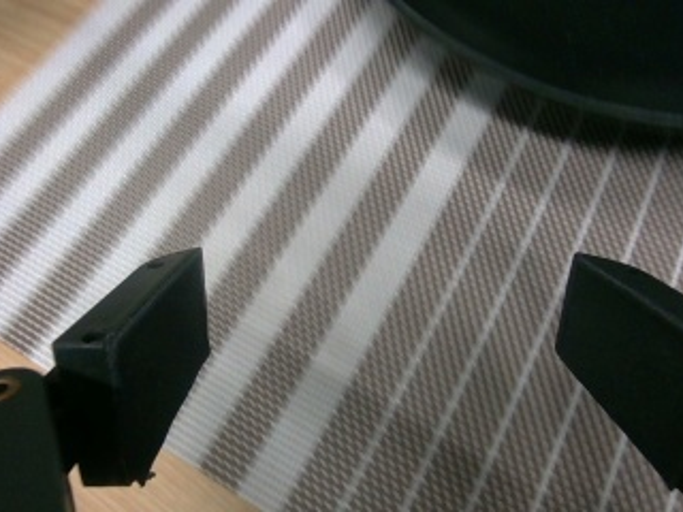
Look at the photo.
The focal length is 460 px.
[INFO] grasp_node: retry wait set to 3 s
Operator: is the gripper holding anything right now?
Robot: No, there's nothing between the fingers.
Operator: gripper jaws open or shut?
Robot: Open, wide apart.
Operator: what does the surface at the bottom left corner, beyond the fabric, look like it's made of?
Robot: It looks like light-coloured wood.
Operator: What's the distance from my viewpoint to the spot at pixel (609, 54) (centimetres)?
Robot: about 14.1 cm
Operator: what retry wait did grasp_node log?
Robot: It logged a retry wait of 3 s.
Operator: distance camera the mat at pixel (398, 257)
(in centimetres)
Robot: about 13.0 cm
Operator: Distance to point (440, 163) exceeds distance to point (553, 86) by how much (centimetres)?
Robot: about 2.1 cm
